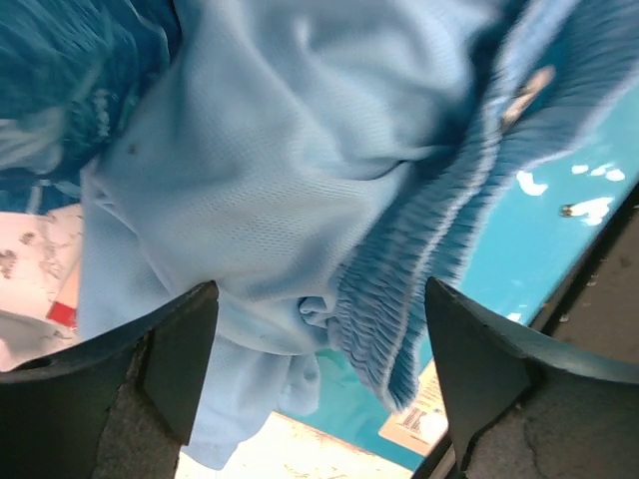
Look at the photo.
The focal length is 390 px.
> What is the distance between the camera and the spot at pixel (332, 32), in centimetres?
14.7 centimetres.
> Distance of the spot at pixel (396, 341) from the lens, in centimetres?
16.0 centimetres.
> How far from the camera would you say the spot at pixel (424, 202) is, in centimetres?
15.9 centimetres.
